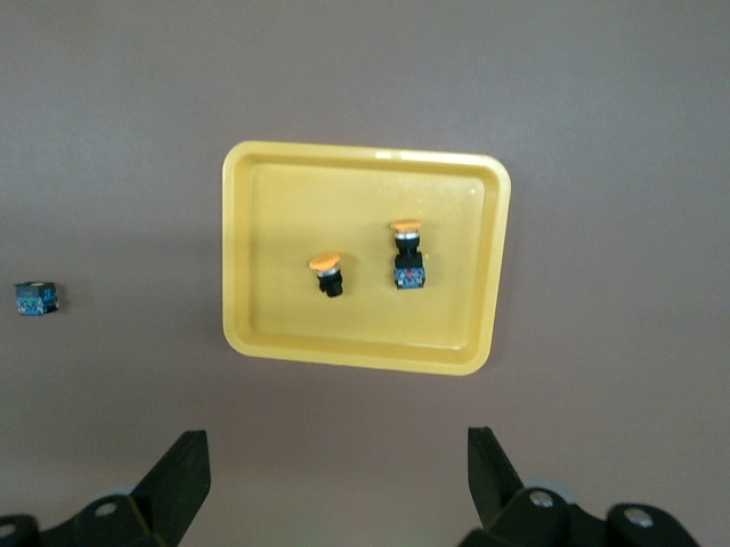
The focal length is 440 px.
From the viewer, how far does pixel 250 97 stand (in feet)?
1.714

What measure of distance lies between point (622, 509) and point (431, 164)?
446 millimetres

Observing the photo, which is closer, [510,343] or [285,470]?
[510,343]

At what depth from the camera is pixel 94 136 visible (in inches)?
21.59

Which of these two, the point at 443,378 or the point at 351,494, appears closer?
the point at 443,378

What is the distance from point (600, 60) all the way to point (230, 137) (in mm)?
431

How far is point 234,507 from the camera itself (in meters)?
0.641

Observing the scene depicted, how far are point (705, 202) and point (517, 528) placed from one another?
1.827 ft

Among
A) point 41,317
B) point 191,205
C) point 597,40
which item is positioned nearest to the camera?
point 597,40

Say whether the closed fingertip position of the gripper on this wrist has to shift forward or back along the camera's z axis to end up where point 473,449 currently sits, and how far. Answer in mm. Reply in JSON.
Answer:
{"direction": "back", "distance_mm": 23}

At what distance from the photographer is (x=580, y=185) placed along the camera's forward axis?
0.509 metres

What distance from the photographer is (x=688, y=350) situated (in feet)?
1.758

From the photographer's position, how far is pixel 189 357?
0.599 m

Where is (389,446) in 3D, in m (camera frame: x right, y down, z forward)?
(0.030, 0.232, 0.599)

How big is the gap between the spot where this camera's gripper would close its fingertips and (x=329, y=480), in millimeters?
510

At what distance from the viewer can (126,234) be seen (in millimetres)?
571

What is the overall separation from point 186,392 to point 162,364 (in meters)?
0.051

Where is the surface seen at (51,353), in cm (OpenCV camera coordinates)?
(-44.6, 11.1, 61.7)

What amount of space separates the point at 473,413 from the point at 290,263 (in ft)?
1.011

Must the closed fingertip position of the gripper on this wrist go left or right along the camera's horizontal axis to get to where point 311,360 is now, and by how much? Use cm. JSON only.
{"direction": "left", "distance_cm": 6.0}

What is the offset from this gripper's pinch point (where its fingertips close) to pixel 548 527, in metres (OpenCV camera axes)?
(0.049, -0.006, -0.070)

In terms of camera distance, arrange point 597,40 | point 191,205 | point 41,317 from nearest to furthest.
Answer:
1. point 597,40
2. point 191,205
3. point 41,317

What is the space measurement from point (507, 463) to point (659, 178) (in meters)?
0.507

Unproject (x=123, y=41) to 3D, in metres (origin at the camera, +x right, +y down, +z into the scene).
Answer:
(-0.292, -0.280, 0.522)

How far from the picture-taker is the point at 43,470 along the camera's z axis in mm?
658

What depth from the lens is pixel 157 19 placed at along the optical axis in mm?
514
